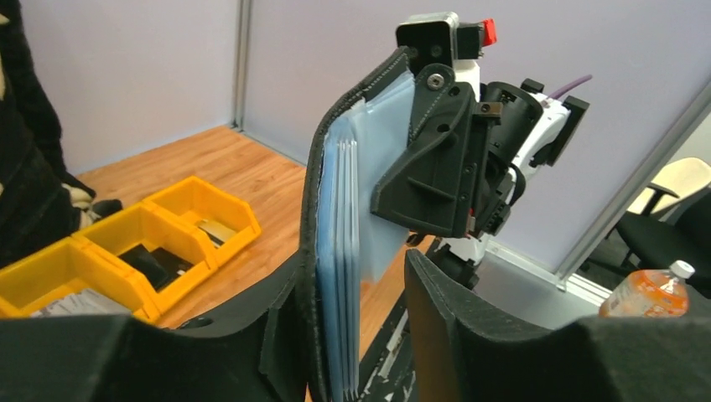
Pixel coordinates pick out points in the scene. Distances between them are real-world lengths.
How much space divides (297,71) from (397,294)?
2.138 feet

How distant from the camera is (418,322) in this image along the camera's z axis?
0.105 meters

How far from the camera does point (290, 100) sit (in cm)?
103.7

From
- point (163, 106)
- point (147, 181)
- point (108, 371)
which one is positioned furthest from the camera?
point (163, 106)

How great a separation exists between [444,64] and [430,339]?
22.2 centimetres

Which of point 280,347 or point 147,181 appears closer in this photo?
point 280,347

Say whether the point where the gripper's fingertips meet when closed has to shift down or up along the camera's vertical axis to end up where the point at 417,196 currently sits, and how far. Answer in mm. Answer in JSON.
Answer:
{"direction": "up", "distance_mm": 23}

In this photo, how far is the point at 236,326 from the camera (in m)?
0.064

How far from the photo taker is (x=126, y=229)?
0.616 meters

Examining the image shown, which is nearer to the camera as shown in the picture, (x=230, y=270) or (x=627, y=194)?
(x=230, y=270)

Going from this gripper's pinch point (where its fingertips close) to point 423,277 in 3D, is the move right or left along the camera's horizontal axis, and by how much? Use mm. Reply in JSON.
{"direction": "right", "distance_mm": 19}

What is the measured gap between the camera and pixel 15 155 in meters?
0.474

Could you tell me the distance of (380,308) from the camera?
68.0cm

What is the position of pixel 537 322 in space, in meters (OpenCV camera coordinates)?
(0.369, 0.247, 0.755)

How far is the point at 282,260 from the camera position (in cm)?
71.5

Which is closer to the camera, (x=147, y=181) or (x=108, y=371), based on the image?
(x=108, y=371)

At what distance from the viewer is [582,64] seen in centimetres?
69.5

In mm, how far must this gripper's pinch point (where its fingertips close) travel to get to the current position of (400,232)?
57

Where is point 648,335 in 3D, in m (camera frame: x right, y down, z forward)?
(0.026, 0.012, 0.032)

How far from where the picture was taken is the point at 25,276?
49.5 cm

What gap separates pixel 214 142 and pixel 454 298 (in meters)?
1.017

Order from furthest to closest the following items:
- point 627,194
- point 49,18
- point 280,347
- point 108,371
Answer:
point 627,194 → point 49,18 → point 280,347 → point 108,371

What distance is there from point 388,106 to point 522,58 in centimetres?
70.4

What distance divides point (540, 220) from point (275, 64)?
80.8cm

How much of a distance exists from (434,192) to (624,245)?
3.159 metres

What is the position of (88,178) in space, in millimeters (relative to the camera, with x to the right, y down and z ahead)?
(-579, -55, 758)

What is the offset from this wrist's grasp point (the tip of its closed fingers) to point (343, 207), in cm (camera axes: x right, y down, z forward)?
(-0.5, -1.8, -3.9)
